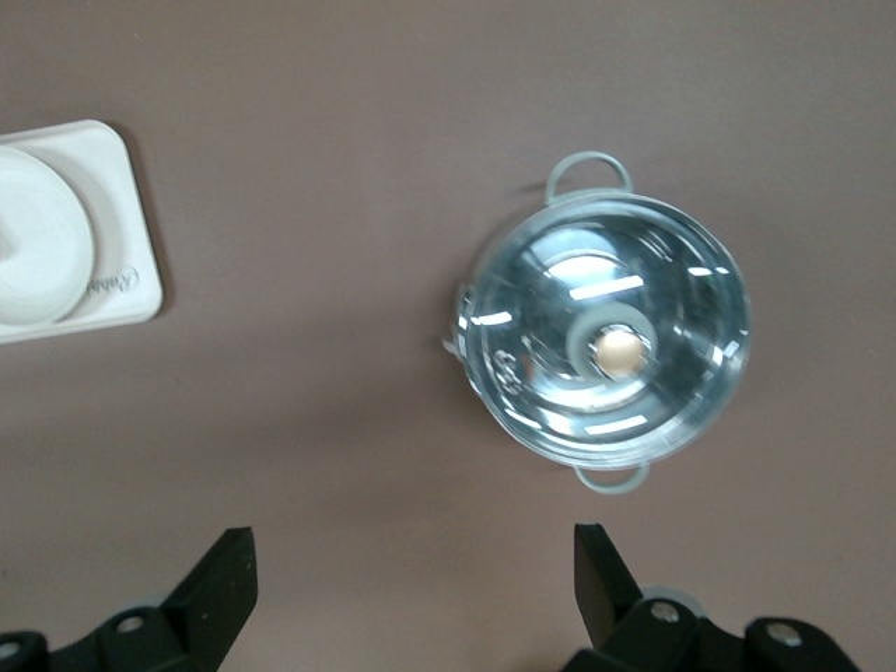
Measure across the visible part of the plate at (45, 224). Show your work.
Actual size ≈ 17.5 cm
Edge pixels: (47, 167), (47, 321)
Size in the image = 321 − 167 = 154 px
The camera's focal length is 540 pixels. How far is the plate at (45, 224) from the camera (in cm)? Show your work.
Distance = focal length × actual size ÷ size in the image = 540 × 17.5 ÷ 154 = 61.4 cm
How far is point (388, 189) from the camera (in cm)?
57.9
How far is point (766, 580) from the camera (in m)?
0.642
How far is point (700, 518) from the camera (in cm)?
63.1
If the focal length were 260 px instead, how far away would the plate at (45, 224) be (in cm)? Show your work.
Distance = focal length × actual size ÷ size in the image = 260 × 17.5 ÷ 154 = 29.5 cm
